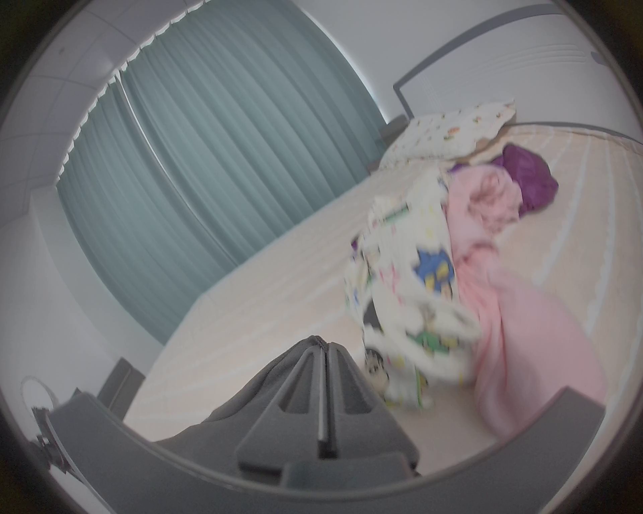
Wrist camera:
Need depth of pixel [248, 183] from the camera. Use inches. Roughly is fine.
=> Maybe 47 in.
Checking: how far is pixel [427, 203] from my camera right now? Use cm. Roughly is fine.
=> Looks like 16 cm.
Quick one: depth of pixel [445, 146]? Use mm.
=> The depth is 447 mm.
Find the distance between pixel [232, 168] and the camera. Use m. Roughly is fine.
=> Estimated at 1.12 m.
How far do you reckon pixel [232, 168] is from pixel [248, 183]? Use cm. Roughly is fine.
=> Estimated: 16 cm.
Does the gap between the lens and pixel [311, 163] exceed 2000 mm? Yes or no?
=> No.
